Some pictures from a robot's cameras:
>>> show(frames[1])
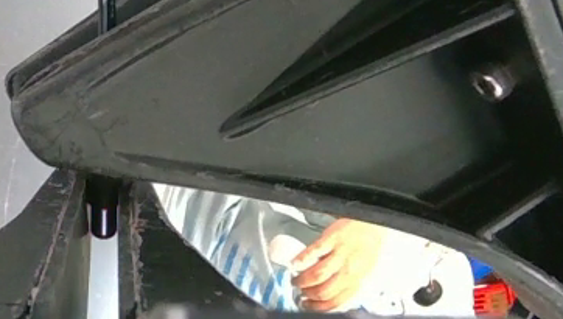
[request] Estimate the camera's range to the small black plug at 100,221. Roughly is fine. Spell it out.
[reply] Thirteen centimetres
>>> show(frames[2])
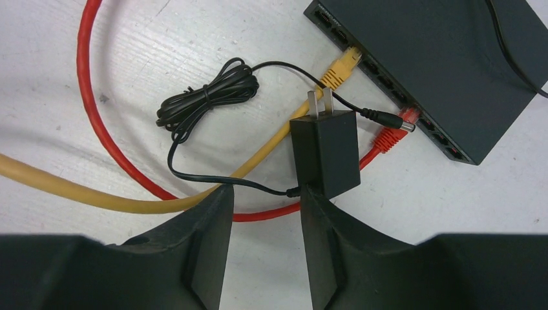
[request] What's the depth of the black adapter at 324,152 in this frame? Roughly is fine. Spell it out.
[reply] Sixteen centimetres
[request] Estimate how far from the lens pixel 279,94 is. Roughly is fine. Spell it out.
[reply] Nineteen centimetres
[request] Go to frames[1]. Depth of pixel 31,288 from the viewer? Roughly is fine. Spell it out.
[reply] Eight centimetres
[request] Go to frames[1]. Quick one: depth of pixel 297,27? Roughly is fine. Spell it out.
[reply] Eleven centimetres
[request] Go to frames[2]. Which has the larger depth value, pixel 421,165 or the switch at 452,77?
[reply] Pixel 421,165
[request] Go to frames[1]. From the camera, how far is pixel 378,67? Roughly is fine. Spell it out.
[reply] Eleven centimetres
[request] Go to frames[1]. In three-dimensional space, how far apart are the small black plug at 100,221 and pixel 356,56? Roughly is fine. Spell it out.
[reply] Six centimetres
